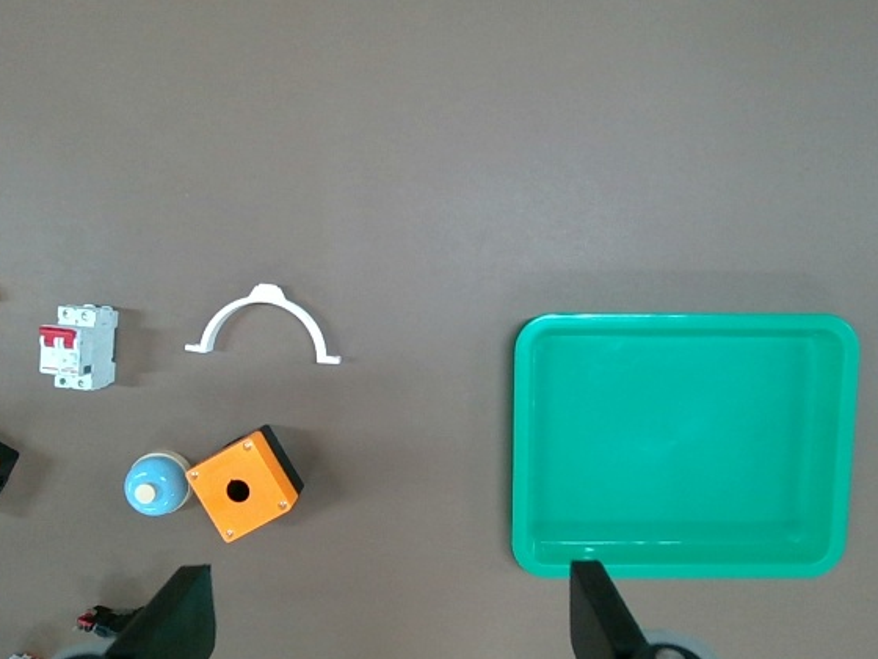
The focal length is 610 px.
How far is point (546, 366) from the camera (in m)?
0.609
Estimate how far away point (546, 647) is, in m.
0.641
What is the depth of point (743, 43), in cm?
57.3
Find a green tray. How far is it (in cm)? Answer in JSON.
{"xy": [684, 443], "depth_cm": 61.5}
